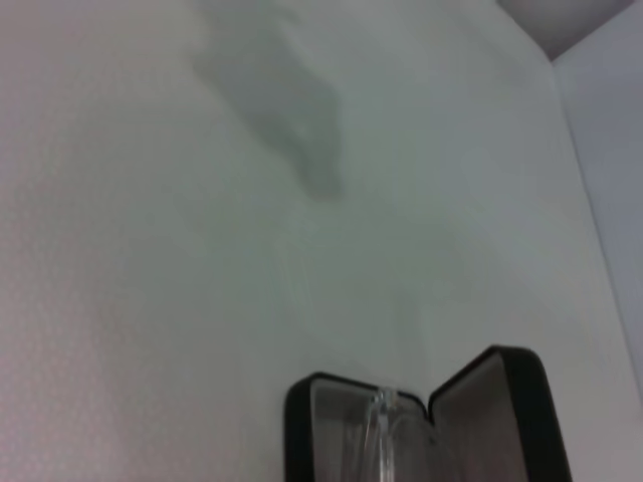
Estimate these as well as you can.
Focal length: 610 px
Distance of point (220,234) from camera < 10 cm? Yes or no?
no
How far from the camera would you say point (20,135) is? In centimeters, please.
21.7 cm
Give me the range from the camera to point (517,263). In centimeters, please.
44.2 cm
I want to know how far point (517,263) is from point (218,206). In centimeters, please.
25.8 cm
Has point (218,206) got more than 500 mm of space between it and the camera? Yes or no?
no
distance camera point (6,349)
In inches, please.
7.4 in
